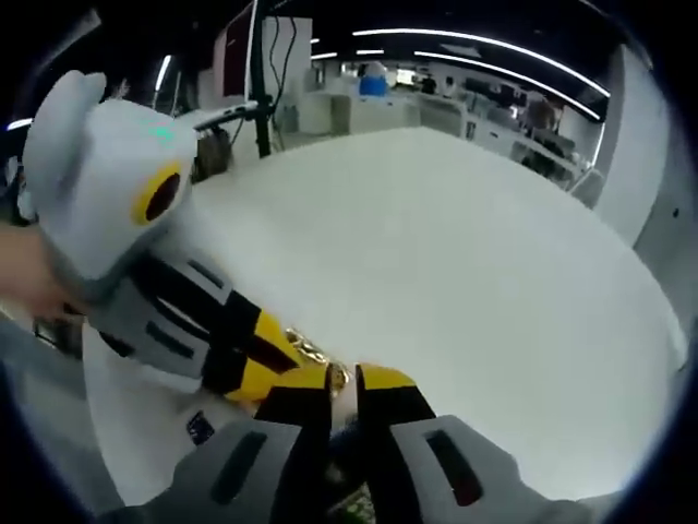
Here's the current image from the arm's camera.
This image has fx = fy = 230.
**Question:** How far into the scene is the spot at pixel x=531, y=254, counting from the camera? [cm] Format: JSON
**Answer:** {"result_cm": 25.1}

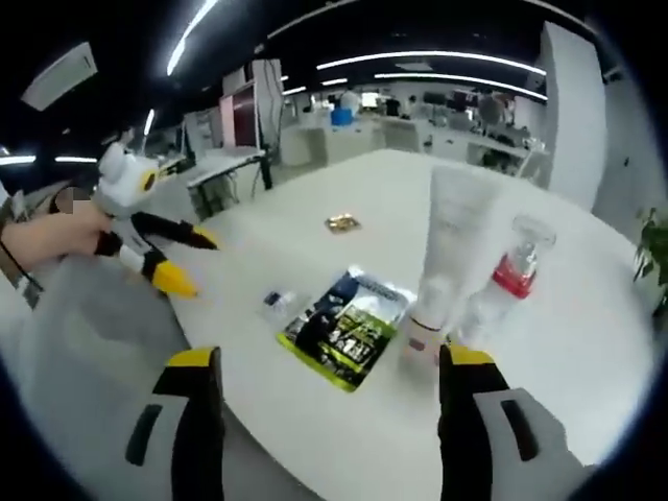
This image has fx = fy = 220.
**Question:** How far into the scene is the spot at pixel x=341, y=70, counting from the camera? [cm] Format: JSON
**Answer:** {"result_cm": 352.5}

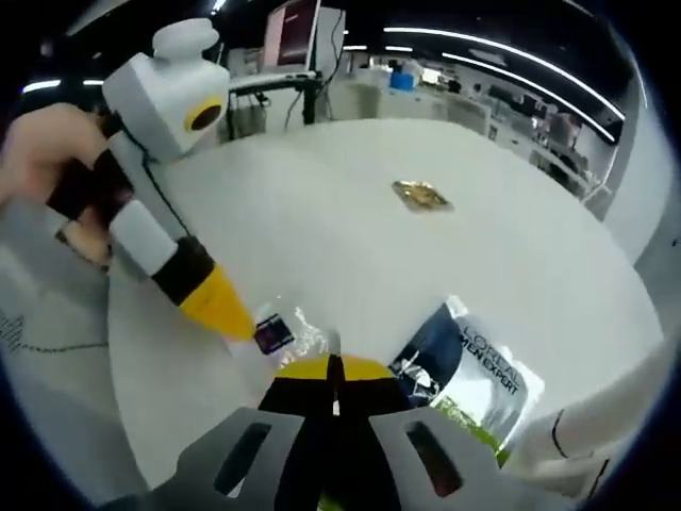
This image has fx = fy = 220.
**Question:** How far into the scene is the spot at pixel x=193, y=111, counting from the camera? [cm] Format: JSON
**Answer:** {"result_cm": 8.5}

